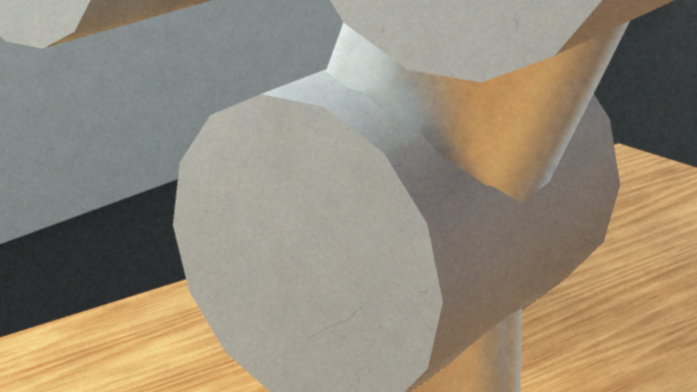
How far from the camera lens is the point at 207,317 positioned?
1.474 feet

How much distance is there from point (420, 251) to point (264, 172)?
0.194 feet

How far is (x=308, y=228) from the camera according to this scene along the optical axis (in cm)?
40.9

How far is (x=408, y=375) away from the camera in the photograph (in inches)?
15.83

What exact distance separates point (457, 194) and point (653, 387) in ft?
1.022

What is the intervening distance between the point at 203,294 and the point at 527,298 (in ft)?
0.354

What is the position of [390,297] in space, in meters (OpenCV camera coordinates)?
(0.012, 0.030, 0.397)

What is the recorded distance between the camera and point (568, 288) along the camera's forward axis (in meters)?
0.778

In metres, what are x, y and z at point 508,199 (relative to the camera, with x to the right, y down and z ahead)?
(0.050, 0.001, 0.414)

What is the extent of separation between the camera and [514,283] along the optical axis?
0.426 meters

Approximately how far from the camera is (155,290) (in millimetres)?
794

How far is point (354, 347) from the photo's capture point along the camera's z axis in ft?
1.352

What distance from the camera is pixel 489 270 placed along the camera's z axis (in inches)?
15.93

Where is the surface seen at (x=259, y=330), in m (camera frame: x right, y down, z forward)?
(-0.029, 0.044, 0.436)

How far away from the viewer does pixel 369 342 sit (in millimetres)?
408
